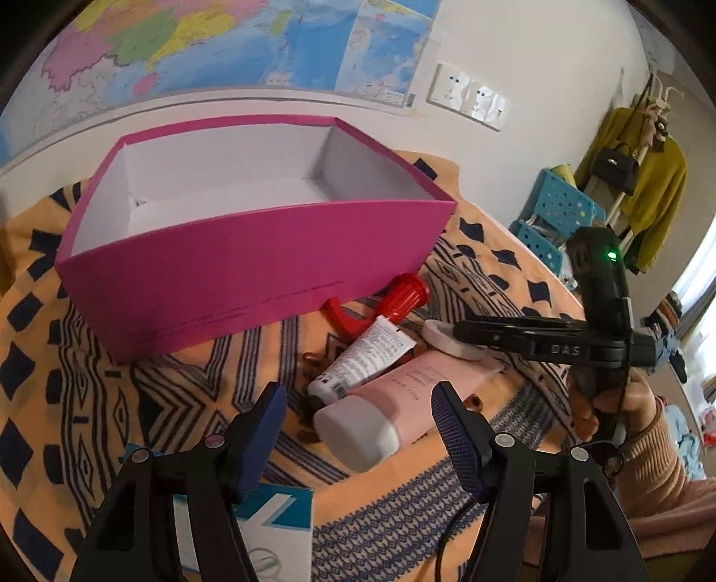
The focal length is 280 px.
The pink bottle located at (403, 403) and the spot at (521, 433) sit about 14 cm from each other.
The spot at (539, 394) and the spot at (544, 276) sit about 27 cm from each other.
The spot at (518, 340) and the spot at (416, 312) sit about 11 cm from each other.
